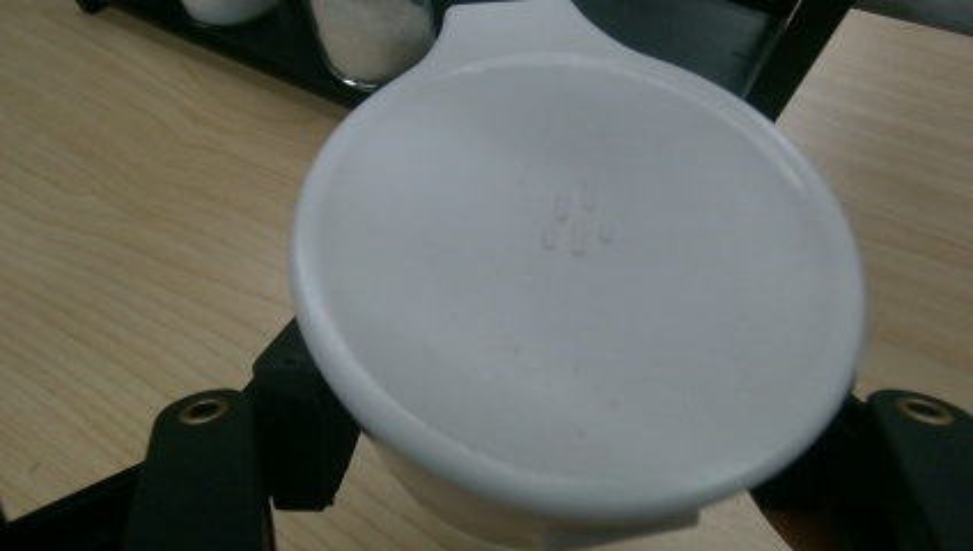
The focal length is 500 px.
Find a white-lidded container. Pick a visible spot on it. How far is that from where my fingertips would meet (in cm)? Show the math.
Where the fingertips would meet: pixel (525, 304), depth ≈ 11.2 cm
White-lidded container: pixel (574, 285), depth ≈ 6.9 cm
Ahead = object depth − fingertip depth = 6.9 − 11.2 = -4.3 cm
Right of the fingertips ≈ 0.3 cm
Down from the fingertips ≈ -0.5 cm
Straight-line distance = √(ahead² + right² + down²) = √((-4.3)² + 0.3² + (-0.5)²) = 4.3 cm
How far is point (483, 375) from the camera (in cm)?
6.2
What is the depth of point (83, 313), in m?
0.207
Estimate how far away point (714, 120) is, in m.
0.083
